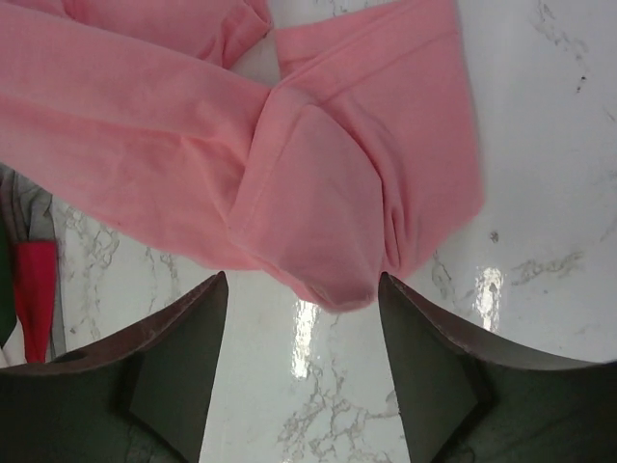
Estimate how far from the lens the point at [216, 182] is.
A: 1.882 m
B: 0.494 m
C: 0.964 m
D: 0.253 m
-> D
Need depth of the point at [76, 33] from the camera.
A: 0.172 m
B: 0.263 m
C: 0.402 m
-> A
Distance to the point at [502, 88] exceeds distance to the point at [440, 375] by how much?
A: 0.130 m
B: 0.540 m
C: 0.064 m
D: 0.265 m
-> A
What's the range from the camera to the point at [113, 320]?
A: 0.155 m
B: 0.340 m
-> B
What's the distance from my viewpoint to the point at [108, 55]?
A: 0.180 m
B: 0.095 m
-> A
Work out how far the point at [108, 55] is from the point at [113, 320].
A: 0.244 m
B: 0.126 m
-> A
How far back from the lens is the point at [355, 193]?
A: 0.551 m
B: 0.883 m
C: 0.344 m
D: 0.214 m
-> D
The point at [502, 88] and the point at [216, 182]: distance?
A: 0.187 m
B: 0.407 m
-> A
